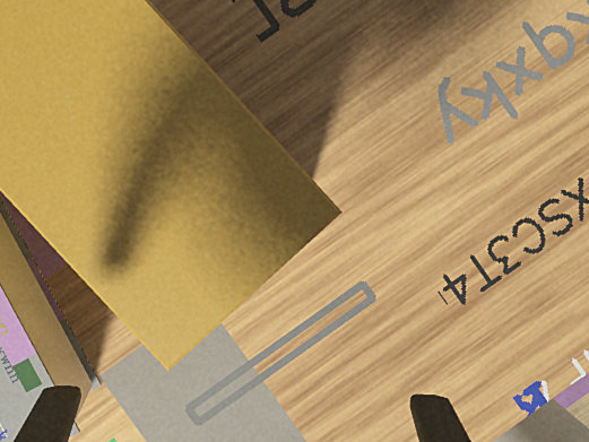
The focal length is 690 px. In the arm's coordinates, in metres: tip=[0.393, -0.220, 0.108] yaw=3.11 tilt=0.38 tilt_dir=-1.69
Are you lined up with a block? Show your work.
Block: pixel (61, 80)
Going straight down, the gripper lands at: (237, 291)
Gap right in the image ≈ -0.040 m
Gap up in the image ≈ 0.060 m
Image right, in the arm's axes = (cos(yaw), sin(yaw)) = (cos(3.11), sin(3.11)) = (-1.000, 0.032)
Image up, in the arm's axes = (-sin(yaw), cos(yaw)) = (-0.032, -1.000)
Move = gap right · image right + gap up · image up = -0.040 · (-1.000, 0.032) + 0.060 · (-0.032, -1.000) = (0.038, -0.061) m
New position = tip + move = (0.393, -0.220) + (0.038, -0.061) = (0.431, -0.281) m
Distance to move = √(0.038² + (-0.061)²) = 0.072 m
Lined up (within 0.02 m)? 0.072 ≥ 0.02, so no
